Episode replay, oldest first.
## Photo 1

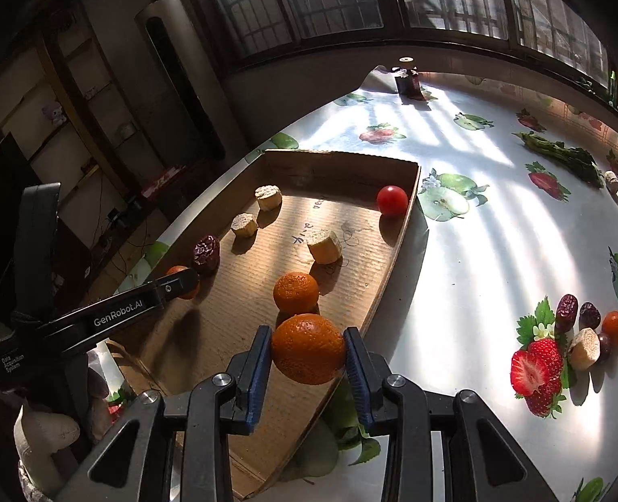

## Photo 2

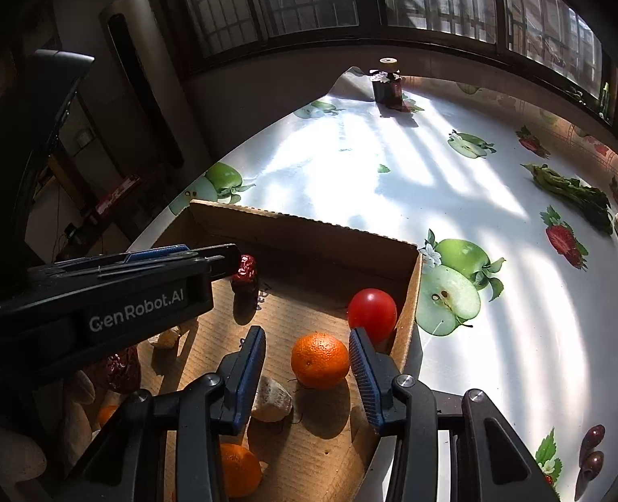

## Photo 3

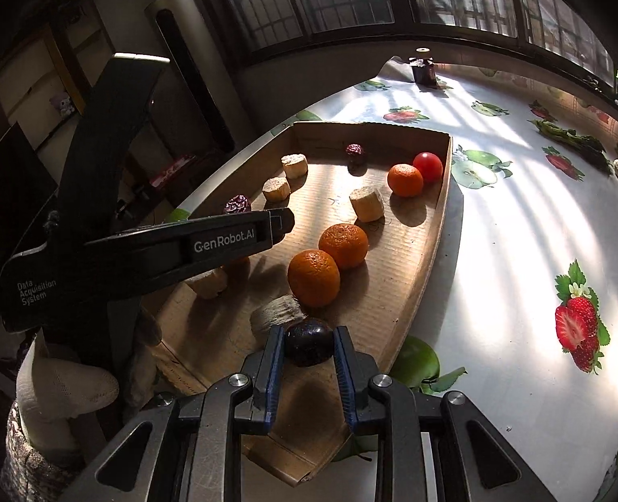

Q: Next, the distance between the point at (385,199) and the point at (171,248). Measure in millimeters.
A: I get 189 mm.
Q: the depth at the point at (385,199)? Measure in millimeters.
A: 214 mm from the camera.
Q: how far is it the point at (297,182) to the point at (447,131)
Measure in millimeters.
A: Best guess: 225 mm.
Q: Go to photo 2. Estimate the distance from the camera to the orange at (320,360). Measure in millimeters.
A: About 114 mm from the camera.
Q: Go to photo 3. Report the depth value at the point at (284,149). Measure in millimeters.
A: 304 mm from the camera.
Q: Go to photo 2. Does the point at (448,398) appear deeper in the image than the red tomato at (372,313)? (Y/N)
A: N.
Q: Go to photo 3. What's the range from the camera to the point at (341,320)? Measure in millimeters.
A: Estimated at 152 mm.
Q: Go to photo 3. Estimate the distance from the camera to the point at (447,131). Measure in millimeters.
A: 279 mm or so.
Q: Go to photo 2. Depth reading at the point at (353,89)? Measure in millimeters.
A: Roughly 429 mm.
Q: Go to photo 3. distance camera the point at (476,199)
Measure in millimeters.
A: Roughly 191 mm from the viewpoint.
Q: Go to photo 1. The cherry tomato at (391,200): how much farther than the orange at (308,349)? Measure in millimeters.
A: The gap is 116 mm.
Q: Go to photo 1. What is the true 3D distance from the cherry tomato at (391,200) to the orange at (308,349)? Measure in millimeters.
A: roughly 163 mm
